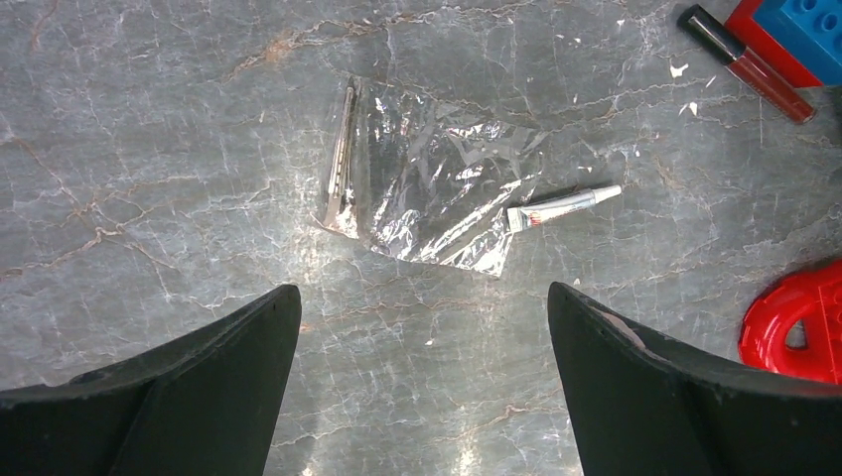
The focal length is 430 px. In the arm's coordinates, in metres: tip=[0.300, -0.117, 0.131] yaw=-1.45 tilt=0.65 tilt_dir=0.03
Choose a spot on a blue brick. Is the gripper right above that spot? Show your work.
Blue brick: pixel (802, 22)
Where the gripper would land: (410, 224)
Gap right in the picture: about 0.198 m
Gap up in the picture: about 0.108 m
Picture right, in the arm's axes = (cos(yaw), sin(yaw)) = (cos(-1.45), sin(-1.45)) = (0.121, -0.993)
Picture up, in the arm's axes = (-sin(yaw), cos(yaw)) = (0.993, 0.121)
Move = gap right * picture right + gap up * picture up = 0.198 * (0.121, -0.993) + 0.108 * (0.993, 0.121) = (0.131, -0.184) m
New position = tip + move = (0.300, -0.117) + (0.131, -0.184) = (0.431, -0.301) m
Length of the move = sqrt(0.131^2 + (-0.184)^2) = 0.226 m
Lined up (within 0.02 m)? 0.226 >= 0.02, so no
